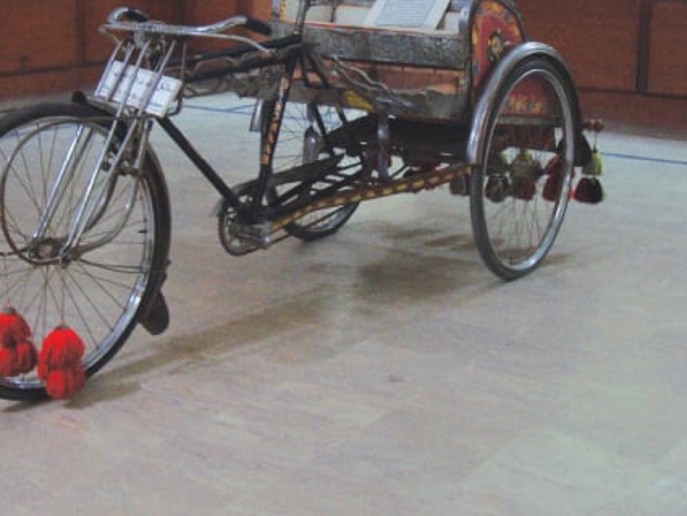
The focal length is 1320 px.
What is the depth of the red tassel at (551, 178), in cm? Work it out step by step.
Opposite edges: (557, 155), (549, 201)
True span ≈ 15.3 cm
Span in the image = √((557 − 549)² + (201 − 155)²) = 47 px
Distance = focal length × true span ÷ span in the image = 1320 × 15.3 ÷ 47 = 429.7 cm
